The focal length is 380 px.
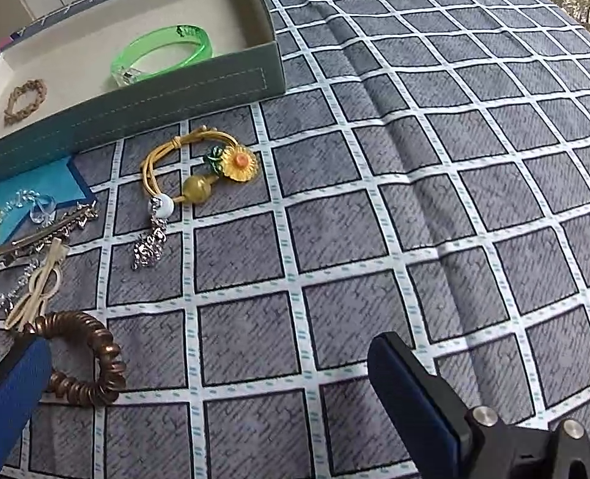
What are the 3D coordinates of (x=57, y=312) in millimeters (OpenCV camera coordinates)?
(-104, 34, 141)

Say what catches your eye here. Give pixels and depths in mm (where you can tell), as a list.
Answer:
- brown coil tie [89, 362]
- sunflower charm [238, 164]: 176 mm

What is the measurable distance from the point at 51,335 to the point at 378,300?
0.471 ft

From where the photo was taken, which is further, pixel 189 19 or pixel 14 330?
pixel 189 19

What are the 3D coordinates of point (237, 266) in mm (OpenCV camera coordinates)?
(-24, 11, 155)

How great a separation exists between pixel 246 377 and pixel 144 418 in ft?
0.143

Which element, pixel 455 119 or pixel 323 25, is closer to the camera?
pixel 455 119

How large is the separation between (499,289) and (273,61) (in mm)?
158

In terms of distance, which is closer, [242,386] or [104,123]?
[242,386]

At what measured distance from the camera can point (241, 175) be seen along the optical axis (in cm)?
17.7

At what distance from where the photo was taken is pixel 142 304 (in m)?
0.151

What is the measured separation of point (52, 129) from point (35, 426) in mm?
171

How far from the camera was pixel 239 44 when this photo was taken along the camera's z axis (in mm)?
244

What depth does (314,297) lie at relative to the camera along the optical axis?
0.146 metres

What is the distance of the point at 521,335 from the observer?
12.7cm

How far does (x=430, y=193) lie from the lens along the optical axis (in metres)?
0.164

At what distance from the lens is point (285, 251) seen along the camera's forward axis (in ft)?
0.514

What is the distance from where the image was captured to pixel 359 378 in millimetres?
129
